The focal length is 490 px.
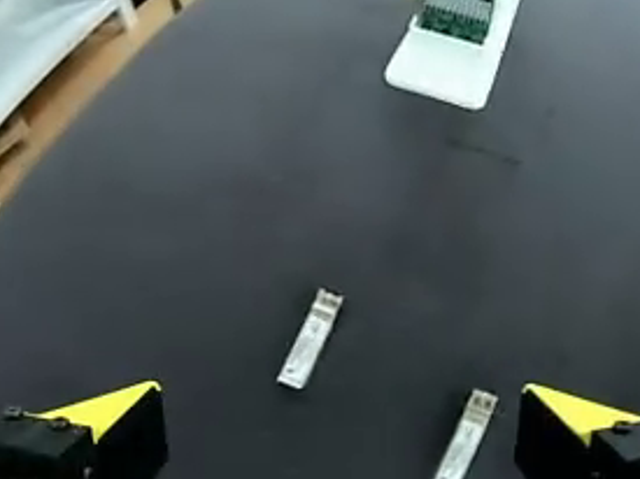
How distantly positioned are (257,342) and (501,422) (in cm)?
13.9

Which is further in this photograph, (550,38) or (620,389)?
(550,38)

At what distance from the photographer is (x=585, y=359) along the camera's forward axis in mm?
246

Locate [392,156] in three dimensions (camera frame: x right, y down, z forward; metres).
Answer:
(0.049, -0.056, 0.325)

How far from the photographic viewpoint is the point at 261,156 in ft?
1.085

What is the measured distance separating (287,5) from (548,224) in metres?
0.303

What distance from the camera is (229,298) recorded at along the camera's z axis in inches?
11.01

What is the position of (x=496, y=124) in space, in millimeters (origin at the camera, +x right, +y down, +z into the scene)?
(129, -83, 334)

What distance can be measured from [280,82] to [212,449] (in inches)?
10.54

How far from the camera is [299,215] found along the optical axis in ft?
1.004

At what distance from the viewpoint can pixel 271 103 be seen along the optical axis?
355 mm

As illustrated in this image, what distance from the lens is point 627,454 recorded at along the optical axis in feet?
0.188

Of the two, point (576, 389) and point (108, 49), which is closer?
point (576, 389)

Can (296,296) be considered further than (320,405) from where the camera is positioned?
Yes

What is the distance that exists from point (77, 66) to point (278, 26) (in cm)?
149.4

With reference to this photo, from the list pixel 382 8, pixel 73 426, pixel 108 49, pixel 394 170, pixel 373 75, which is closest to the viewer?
pixel 73 426

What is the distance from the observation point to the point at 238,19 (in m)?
0.413

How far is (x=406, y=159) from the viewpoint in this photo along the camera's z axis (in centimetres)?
32.3

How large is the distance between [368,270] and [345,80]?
0.163 metres

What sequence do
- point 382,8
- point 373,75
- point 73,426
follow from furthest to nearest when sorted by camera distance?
point 382,8 > point 373,75 > point 73,426

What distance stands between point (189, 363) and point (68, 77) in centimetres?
164.2

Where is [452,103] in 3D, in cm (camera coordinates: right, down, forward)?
(9.9, -10.1, 34.6)

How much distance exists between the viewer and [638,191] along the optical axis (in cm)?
29.8
